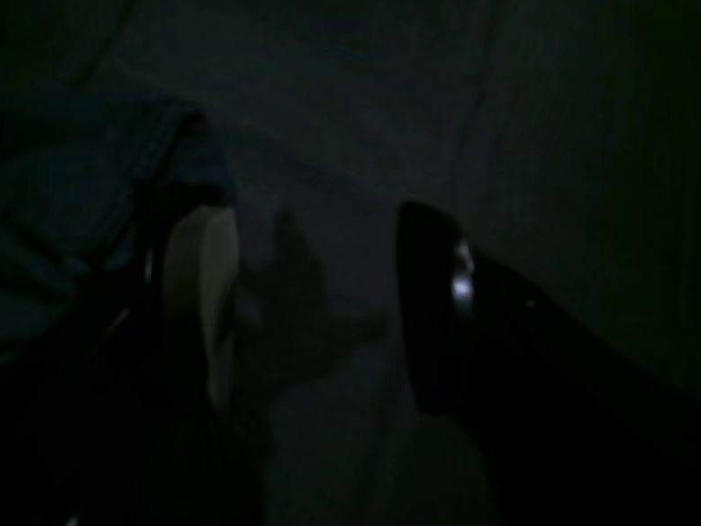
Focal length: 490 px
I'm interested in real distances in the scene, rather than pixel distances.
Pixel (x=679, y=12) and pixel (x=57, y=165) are 57.0 centimetres apart.
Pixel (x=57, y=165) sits 20.7 centimetres from the camera.
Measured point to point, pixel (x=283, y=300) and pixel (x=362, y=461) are 9.8 centimetres apart.
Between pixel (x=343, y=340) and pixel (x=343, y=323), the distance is 0.9 centimetres.
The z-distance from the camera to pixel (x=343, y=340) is 27.2 centimetres.
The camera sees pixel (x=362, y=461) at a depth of 27.0 centimetres.
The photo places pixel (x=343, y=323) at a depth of 27.3 centimetres.
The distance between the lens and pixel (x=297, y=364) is 25.7 centimetres.
